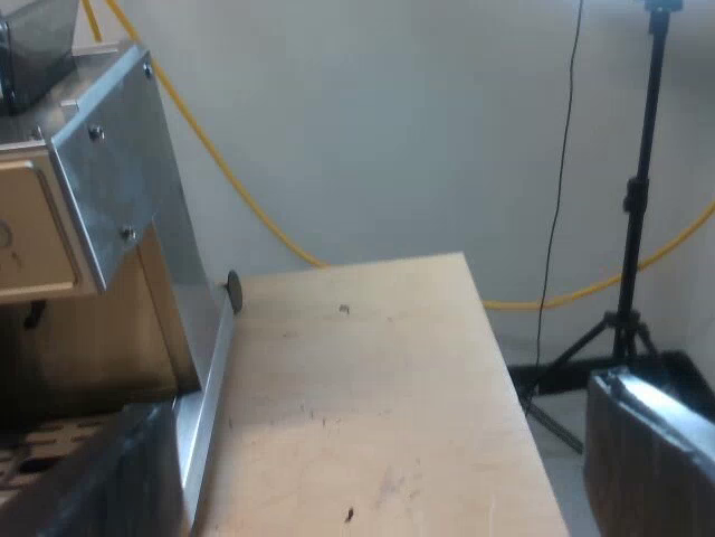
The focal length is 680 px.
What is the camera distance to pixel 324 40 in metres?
1.196

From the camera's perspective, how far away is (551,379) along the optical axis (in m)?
1.644

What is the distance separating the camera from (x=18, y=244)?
414mm

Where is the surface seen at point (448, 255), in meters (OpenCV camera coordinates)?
(0.105, -0.032, 0.881)

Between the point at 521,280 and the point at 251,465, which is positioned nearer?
the point at 251,465

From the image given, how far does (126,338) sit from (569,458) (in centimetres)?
114.3

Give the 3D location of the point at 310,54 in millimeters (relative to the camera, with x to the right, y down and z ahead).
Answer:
(-101, -398, 1205)

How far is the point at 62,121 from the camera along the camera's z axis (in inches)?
16.36

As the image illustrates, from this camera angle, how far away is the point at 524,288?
4.894ft

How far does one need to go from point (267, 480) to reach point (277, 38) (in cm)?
84.6

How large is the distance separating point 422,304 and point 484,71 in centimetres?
62.6

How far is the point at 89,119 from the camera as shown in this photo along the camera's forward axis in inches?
17.27

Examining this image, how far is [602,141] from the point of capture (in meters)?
1.320

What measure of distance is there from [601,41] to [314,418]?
0.926 meters

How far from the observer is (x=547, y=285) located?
1.491m

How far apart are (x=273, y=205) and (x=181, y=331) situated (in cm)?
78.7

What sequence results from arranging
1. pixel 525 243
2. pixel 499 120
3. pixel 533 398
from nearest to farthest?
pixel 499 120, pixel 525 243, pixel 533 398

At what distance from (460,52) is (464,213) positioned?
31.8 centimetres

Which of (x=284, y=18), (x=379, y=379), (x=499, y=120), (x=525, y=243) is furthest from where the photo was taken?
(x=525, y=243)

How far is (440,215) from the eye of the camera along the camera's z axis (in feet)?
4.549

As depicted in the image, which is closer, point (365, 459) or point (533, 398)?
point (365, 459)

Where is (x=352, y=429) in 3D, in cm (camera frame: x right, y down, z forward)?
(-1.4, 13.6, 62.5)

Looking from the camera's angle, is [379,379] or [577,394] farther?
[577,394]
